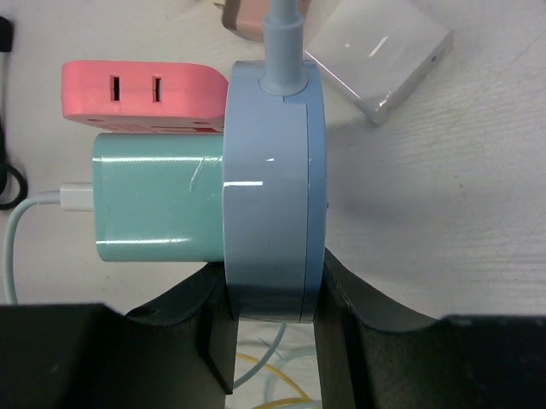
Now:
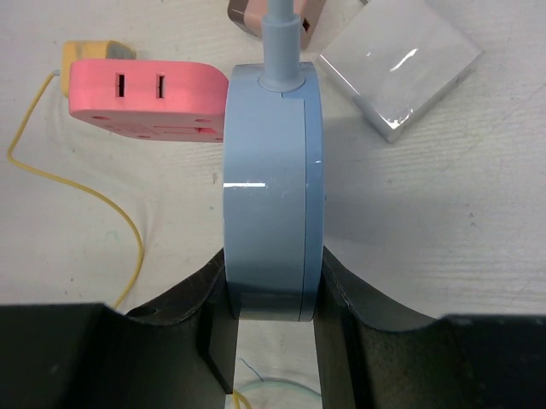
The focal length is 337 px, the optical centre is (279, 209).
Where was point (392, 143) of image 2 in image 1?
[379, 125]
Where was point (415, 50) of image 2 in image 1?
[389, 35]
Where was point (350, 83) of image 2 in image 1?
[333, 72]
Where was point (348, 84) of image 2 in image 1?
[332, 73]
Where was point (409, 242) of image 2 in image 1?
[404, 217]
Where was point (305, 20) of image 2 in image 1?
hidden
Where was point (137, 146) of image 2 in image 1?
hidden
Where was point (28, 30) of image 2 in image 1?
[54, 56]
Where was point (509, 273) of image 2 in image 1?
[501, 238]
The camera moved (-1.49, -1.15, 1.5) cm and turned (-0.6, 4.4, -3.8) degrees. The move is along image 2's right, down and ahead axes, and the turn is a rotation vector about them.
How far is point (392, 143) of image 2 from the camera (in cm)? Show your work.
In image 1: (379, 125)
Lens distortion: small
Without the rotation = (379, 125) rotated by (0.6, -4.4, 3.8) degrees = (357, 129)
Shift in x = 357 − 392 = -35 px
Pixels from centre = 357 − 279 = 78 px
Depth = (focal length × move right − pixels from centre × move ahead) ÷ shift = (337 × (-1.49) − 78 × 1.5) ÷ (-35) = (-502.13 − 117) ÷ (-35) = -619.13 ÷ (-35) = 17.7 cm
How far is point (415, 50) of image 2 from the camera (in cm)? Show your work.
In image 1: (389, 35)
Lens distortion: small
Without the rotation = (389, 35) rotated by (0.6, -4.4, 3.8) degrees = (373, 41)
Shift in x = 373 − 415 = -42 px
Pixels from centre = 373 − 279 = 94 px
Depth = (focal length × move right − pixels from centre × move ahead) ÷ shift = (337 × (-1.49) − 94 × 1.5) ÷ (-42) = (-502.13 − 141) ÷ (-42) = -643.13 ÷ (-42) = 15.3 cm
